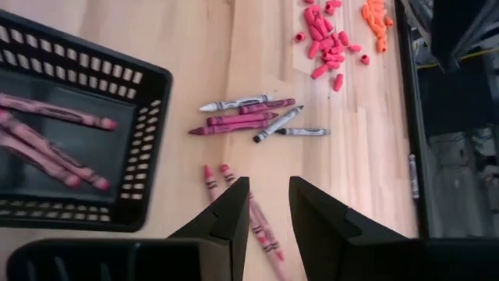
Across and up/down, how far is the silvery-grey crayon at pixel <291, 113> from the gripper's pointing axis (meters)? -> Right by 0.044 m, then down by 0.021 m
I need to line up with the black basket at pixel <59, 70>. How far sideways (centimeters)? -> Left by 14.4 cm
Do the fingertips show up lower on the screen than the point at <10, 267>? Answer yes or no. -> No
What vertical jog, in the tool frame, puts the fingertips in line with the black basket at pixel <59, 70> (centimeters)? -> Up by 4.1 cm
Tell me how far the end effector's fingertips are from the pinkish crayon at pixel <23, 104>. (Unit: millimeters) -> 180 mm
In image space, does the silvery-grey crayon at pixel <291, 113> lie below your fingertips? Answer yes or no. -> No
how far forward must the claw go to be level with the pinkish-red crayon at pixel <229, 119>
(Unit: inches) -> 6.1 in
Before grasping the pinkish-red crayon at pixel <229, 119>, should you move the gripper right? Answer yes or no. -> No
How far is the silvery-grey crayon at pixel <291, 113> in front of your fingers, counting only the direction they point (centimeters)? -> 20.8 cm
